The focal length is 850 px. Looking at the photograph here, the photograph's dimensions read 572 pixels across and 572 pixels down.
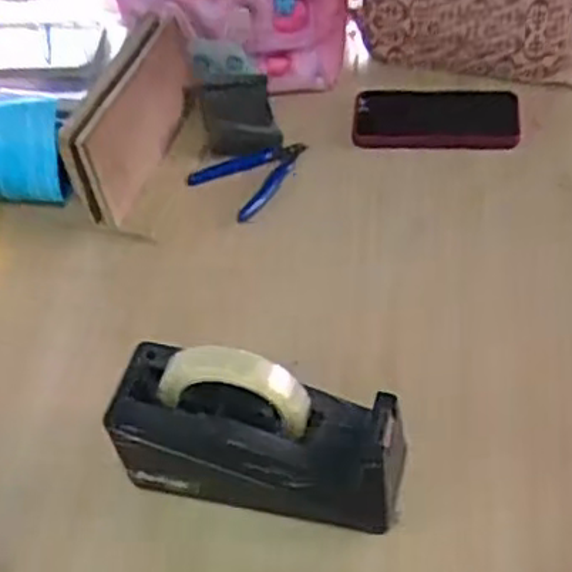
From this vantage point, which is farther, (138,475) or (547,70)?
(547,70)

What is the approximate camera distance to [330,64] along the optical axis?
1.050 metres

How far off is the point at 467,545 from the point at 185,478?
0.232 meters

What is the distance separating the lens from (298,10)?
3.251 ft

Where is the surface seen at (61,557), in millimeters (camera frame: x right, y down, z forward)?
(-179, 217, 664)

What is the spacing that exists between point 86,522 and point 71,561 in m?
0.035

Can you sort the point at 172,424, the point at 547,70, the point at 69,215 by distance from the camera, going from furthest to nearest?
the point at 547,70, the point at 69,215, the point at 172,424

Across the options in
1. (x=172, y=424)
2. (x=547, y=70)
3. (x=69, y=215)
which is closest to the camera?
(x=172, y=424)

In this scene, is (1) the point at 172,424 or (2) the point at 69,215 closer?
(1) the point at 172,424

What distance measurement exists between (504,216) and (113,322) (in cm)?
41.6

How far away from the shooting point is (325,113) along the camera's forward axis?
1.000 meters

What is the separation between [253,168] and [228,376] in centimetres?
42.1

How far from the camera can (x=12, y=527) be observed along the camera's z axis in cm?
68.8

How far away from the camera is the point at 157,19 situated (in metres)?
0.972

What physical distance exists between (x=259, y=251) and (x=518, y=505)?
1.173 ft

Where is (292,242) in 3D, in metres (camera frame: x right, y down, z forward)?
(0.007, -0.041, 0.872)

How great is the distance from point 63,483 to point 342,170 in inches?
17.44

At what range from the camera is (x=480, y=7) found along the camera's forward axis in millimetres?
994

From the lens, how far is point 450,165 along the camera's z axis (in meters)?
0.930

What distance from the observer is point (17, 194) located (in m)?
0.927

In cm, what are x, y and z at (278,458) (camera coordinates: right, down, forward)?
(-0.6, 12.6, 60.3)

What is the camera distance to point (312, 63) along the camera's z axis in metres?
1.038
